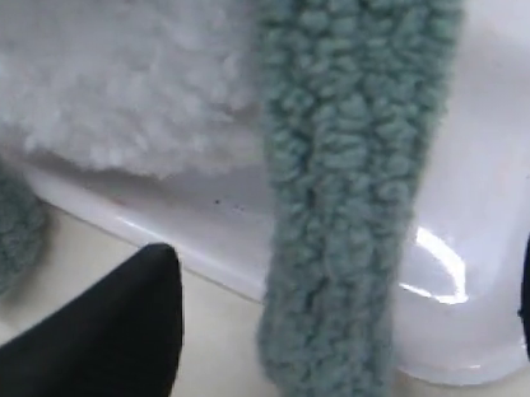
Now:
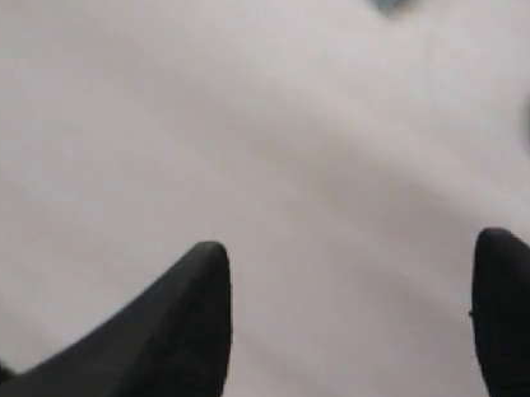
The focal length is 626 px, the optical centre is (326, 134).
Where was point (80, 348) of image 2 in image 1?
on the gripper
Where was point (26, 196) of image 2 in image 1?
out of view
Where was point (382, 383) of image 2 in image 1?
out of view
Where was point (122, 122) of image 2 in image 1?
out of view
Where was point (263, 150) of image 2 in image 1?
out of view
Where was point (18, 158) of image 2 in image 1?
out of view
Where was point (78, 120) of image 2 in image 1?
out of view
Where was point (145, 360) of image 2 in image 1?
on the gripper
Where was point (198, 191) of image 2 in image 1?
out of view
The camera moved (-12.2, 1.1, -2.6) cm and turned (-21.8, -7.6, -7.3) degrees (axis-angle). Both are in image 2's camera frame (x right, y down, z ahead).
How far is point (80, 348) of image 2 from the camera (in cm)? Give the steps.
Same point in image 1: it moves with the camera, so can't triangulate
Estimated depth: about 7.9 cm
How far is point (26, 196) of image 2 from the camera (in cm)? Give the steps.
Same point in image 1: out of view, so can't triangulate
Estimated depth: about 26.6 cm
